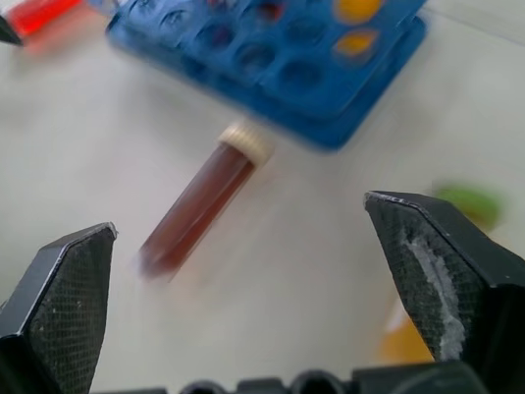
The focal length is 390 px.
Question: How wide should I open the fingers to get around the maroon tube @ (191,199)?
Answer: about 2.7 centimetres

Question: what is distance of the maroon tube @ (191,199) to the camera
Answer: about 23.9 centimetres

